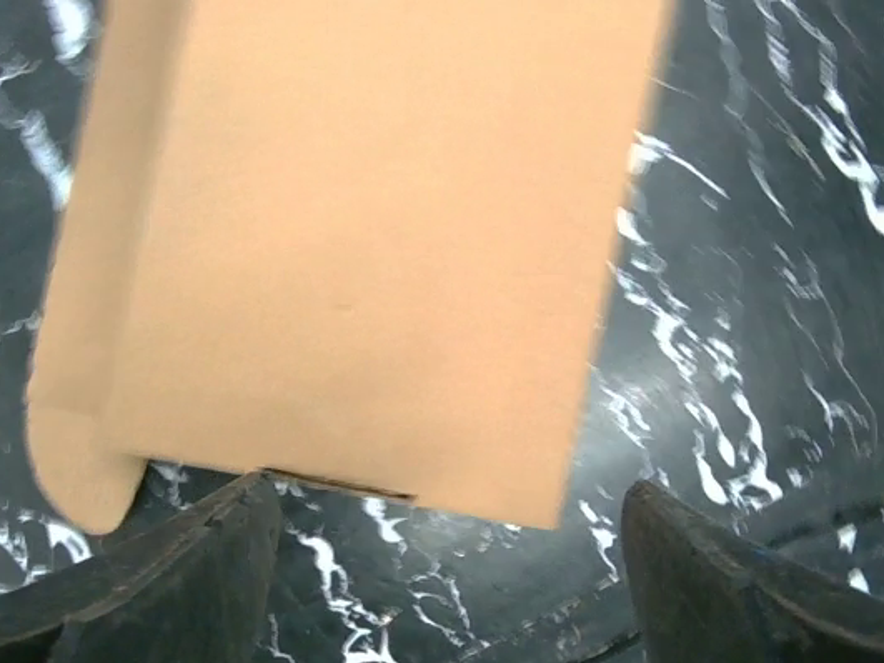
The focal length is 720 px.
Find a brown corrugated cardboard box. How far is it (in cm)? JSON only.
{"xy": [365, 282], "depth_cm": 27.7}
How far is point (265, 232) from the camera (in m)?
0.27
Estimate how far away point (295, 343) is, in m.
0.27
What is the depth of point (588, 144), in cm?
28.8
